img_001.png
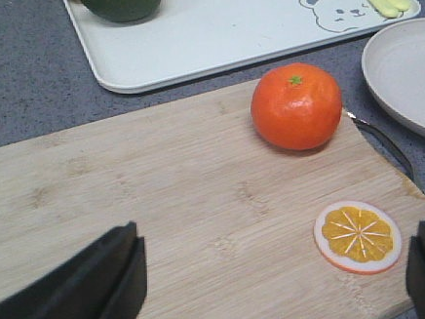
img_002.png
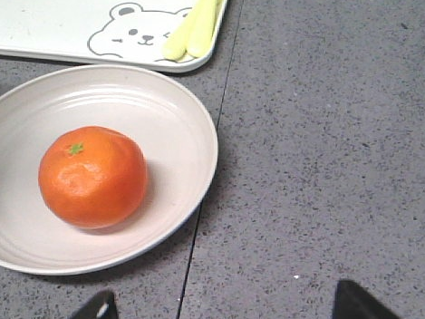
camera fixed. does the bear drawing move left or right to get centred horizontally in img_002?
right
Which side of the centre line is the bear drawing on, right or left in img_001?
right
